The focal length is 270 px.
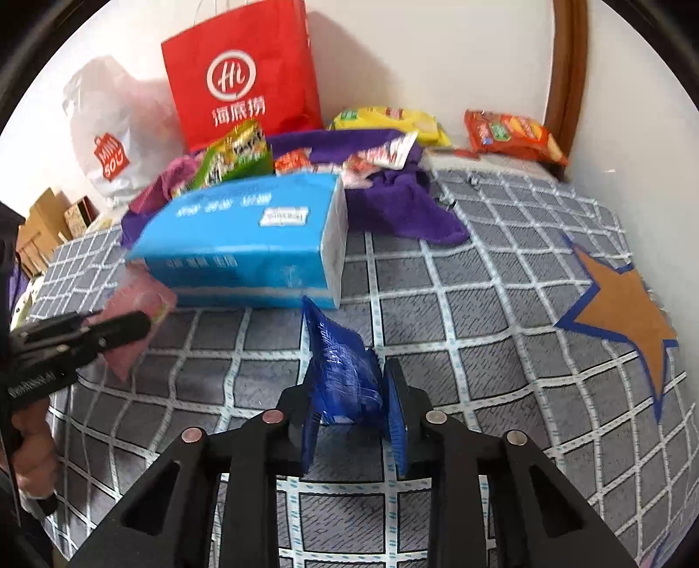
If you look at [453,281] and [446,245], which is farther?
[446,245]

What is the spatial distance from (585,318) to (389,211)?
0.567 ft

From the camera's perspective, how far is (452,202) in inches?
9.23

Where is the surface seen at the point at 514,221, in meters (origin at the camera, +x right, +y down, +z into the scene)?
(0.154, -0.073, 0.219)

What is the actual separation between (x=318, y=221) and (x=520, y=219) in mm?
204

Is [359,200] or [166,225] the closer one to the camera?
[166,225]

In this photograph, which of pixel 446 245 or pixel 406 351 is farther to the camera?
pixel 446 245

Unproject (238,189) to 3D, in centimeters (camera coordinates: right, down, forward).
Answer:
(-8.2, -7.6, 16.6)

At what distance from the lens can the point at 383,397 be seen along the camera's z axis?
105 mm

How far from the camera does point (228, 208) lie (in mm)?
151

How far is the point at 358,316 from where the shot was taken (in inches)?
6.49

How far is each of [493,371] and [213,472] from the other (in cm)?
14.0

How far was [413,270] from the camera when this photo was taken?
0.610ft

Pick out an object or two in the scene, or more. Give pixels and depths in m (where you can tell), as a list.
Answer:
- blue packet (343,372): 0.102 m
- red bag (245,74)

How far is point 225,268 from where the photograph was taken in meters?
0.14

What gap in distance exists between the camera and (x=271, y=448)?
66mm

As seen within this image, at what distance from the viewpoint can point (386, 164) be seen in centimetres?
21.9

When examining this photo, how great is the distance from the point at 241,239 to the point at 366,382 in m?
0.10
